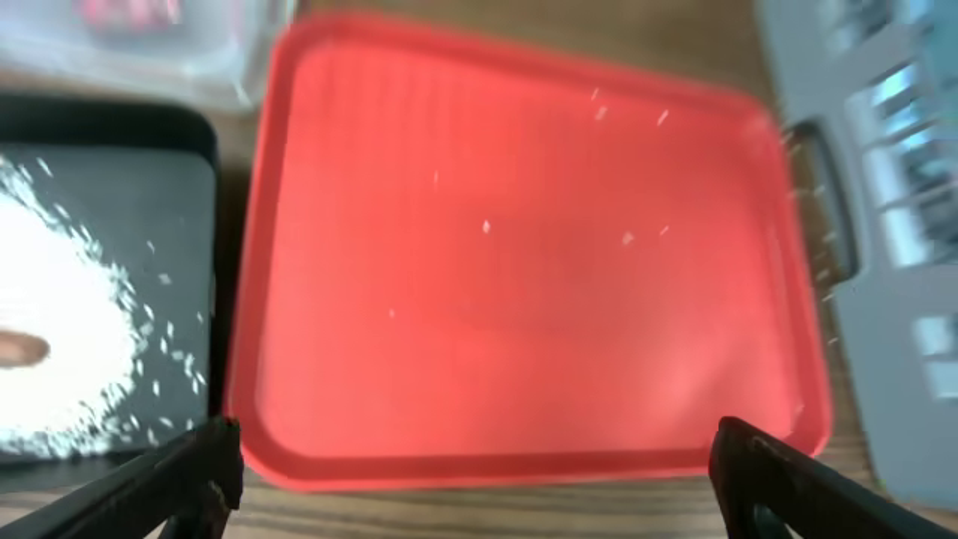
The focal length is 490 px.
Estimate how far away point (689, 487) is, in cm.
32.1
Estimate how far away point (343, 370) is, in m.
0.277
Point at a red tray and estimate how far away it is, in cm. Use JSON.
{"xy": [524, 300], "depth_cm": 32.0}
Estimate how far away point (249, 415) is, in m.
0.254
